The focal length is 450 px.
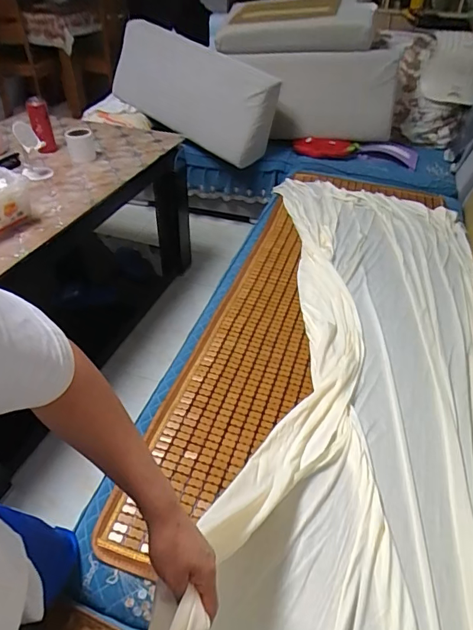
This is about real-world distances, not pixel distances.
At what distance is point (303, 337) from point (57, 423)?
888 millimetres

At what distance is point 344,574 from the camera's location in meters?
0.79

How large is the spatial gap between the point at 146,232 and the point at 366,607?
2.02 meters

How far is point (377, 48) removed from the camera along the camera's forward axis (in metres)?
2.23

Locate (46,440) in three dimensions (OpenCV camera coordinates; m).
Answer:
(-0.571, 0.377, 1.345)

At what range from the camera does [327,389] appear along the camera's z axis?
108.4cm

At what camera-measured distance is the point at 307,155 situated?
2.26 meters

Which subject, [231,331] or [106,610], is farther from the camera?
[231,331]

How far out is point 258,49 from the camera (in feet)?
7.34

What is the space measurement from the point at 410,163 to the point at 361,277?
3.943ft

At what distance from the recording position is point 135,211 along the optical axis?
248.2cm

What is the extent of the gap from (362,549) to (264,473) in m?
0.22

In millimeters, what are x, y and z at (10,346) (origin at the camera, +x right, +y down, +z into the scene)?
(-143, 20, 284)

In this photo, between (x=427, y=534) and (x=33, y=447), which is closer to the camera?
(x=427, y=534)

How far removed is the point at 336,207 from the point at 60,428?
1685 mm

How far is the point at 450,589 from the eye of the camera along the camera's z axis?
770 mm

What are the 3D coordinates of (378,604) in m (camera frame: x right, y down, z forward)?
(0.241, 0.490, 0.758)

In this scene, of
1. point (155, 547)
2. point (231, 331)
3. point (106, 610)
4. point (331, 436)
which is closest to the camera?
point (155, 547)

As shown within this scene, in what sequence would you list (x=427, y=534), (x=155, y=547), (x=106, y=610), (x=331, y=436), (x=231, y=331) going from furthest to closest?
(x=231, y=331) > (x=331, y=436) > (x=427, y=534) > (x=106, y=610) > (x=155, y=547)

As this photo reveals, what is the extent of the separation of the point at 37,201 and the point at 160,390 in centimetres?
67.1

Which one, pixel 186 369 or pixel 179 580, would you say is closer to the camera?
pixel 179 580

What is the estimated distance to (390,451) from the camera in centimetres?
99.7

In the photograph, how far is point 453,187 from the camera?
7.288 ft
